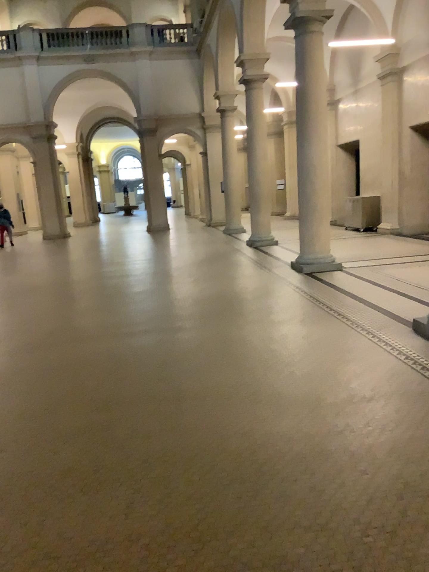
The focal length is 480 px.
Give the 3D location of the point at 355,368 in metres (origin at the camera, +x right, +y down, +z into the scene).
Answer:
(1.17, 0.74, 3.94)

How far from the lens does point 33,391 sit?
3947mm

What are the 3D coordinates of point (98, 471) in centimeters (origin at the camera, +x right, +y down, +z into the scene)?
(-66, 110, 273)

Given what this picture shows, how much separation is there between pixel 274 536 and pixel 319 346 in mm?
2535

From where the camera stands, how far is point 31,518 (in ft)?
7.73

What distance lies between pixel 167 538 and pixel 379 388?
202 cm

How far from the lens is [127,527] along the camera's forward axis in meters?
2.26

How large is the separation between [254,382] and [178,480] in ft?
4.49

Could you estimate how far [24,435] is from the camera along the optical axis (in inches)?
126

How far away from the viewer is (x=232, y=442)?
2.96m

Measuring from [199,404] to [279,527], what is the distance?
54.9 inches

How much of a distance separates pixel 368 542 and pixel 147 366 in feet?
8.64

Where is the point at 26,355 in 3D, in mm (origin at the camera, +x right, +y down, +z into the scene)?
(-1894, 767, 4828)

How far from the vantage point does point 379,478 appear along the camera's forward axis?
251cm

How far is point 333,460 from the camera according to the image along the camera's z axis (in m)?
2.70

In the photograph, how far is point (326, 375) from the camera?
3.86 m

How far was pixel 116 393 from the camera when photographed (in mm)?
3809
